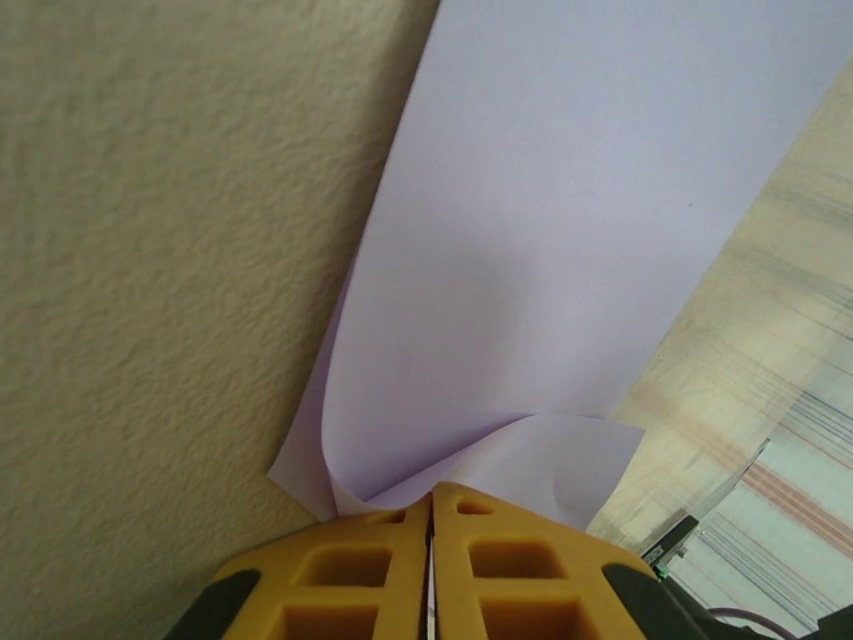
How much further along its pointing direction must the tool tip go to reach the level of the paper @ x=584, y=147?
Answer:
7 millimetres
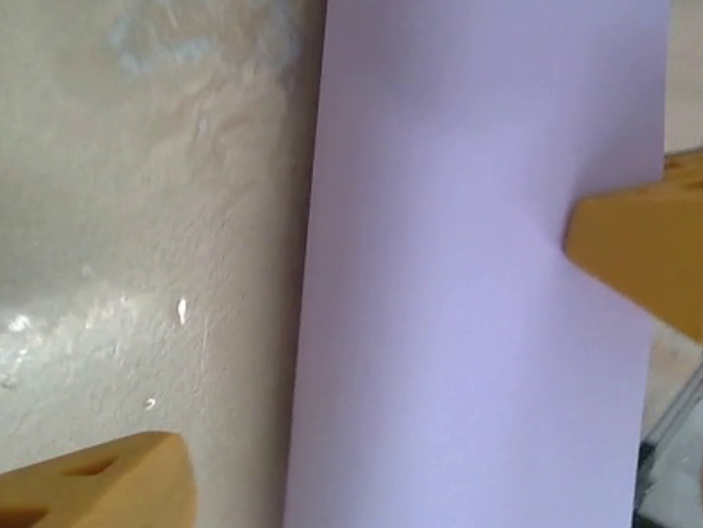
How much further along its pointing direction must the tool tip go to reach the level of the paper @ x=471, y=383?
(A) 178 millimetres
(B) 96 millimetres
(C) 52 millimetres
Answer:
(C)
